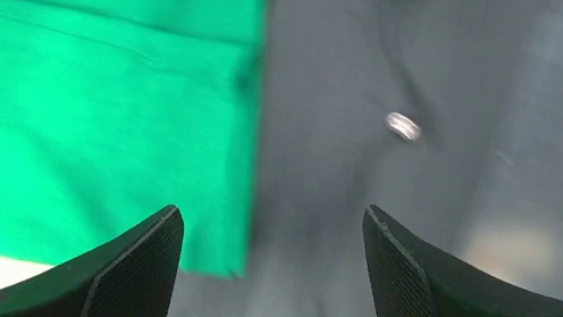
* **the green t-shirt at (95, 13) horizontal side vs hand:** Left
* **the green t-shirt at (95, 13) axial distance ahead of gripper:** 8 cm
